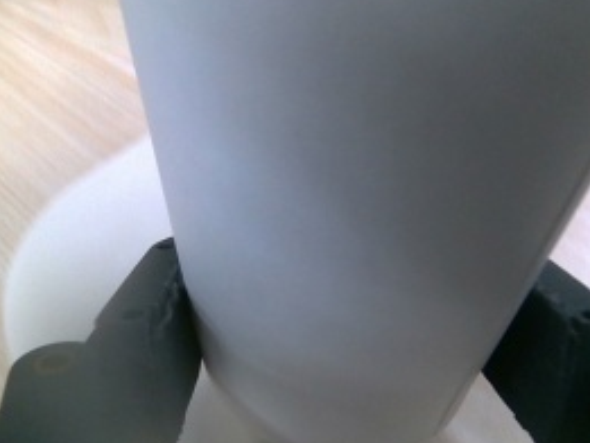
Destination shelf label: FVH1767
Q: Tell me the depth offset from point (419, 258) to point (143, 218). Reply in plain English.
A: The additional distance from the camera to point (143, 218), beyond point (419, 258), is 9.4 cm.
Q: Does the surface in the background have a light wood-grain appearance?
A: Yes, the background surface has a light wood-grain appearance.
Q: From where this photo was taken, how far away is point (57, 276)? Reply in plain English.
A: The distance between the lens and point (57, 276) is 12.9 cm.
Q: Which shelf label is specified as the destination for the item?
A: The specified destination shelf label is FVH1767.
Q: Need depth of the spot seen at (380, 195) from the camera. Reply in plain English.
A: The spot seen at (380, 195) sits 4.5 cm from the camera.
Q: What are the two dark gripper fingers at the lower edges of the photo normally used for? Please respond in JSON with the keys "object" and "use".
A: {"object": "gripper fingers", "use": "grasping and holding objects"}
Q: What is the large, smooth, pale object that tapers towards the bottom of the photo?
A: A white cup
